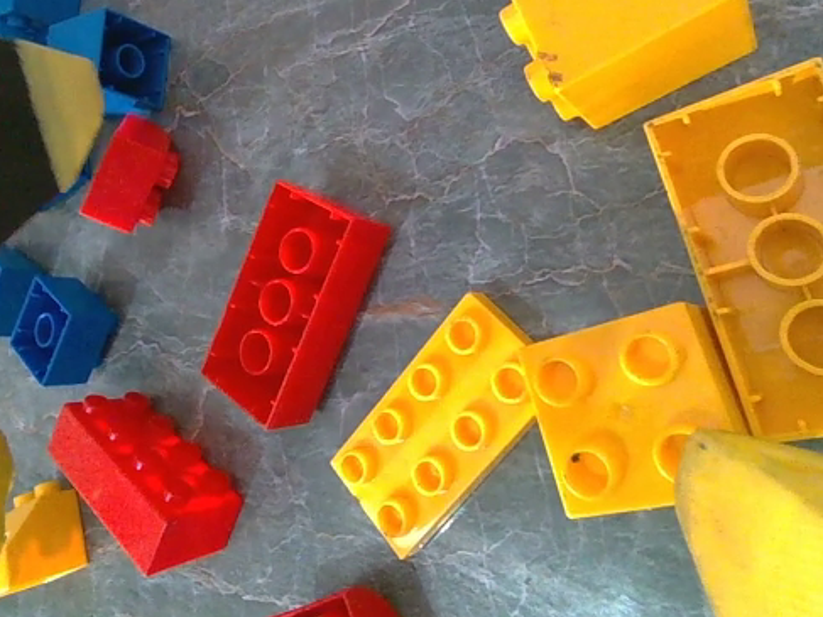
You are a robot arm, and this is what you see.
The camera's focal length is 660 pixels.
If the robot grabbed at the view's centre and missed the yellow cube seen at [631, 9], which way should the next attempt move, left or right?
right
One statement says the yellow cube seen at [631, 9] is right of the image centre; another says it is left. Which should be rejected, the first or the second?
the second
